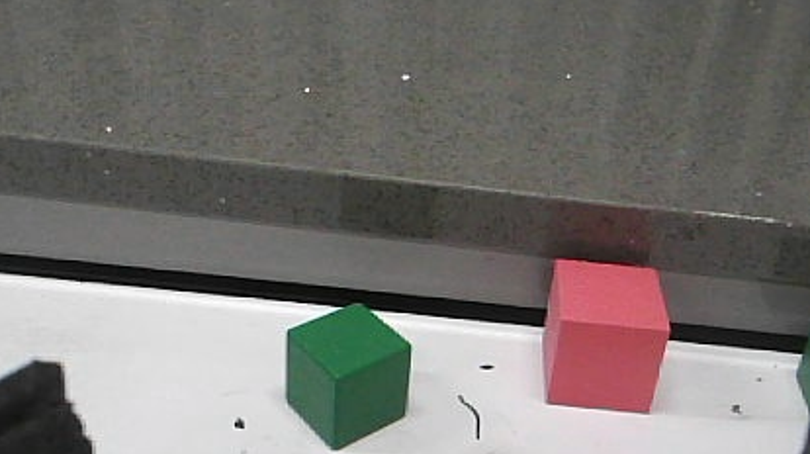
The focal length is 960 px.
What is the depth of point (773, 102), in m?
0.705
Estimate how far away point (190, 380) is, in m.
0.528
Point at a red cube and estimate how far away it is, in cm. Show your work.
Position in the image: (605, 341)
Edges: (599, 408), (613, 264)
Apparent size = √((613 - 599)² + (408 - 264)²) = 145 px
True size ≈ 8.2 cm
Distance = focal length · true size / apparent size = 960 · 8.2 / 145 = 54.3 cm
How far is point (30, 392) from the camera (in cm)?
8.6
